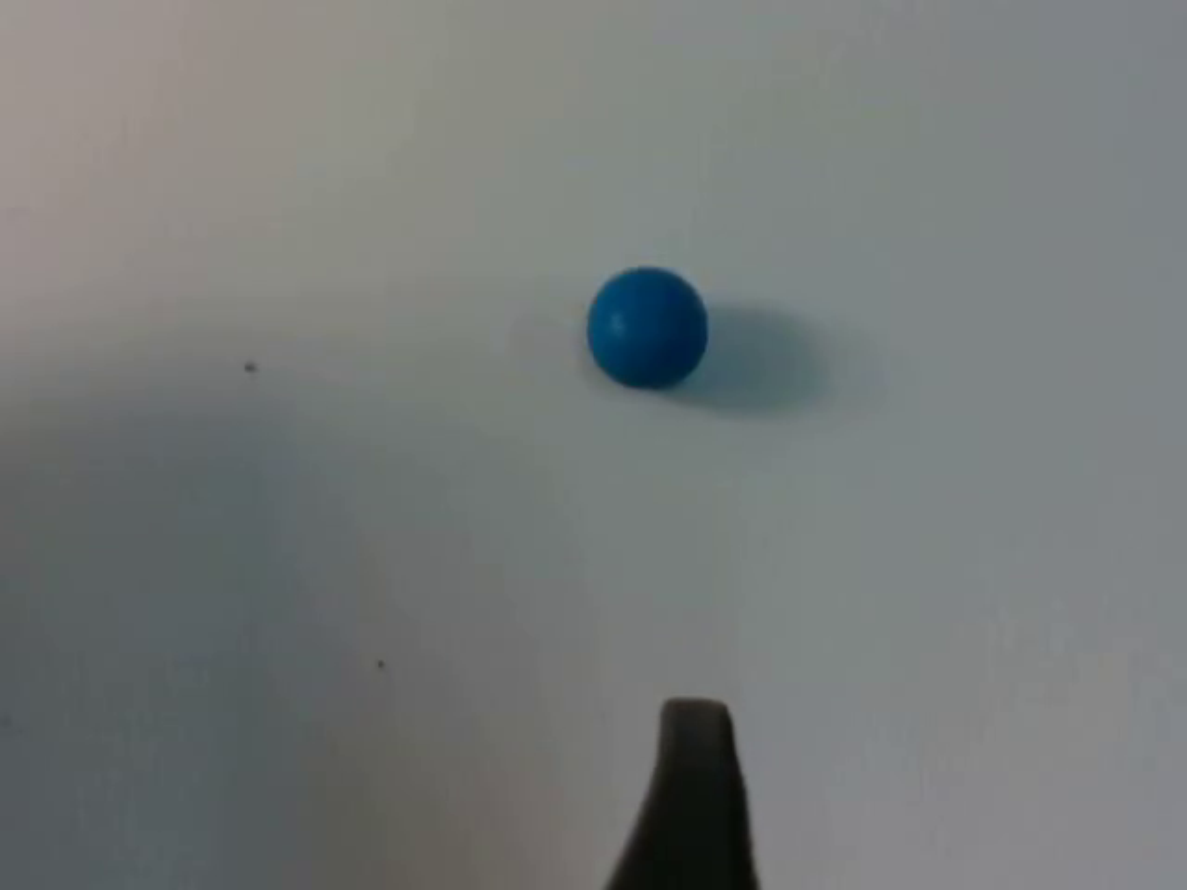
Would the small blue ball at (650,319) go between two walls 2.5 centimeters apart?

no

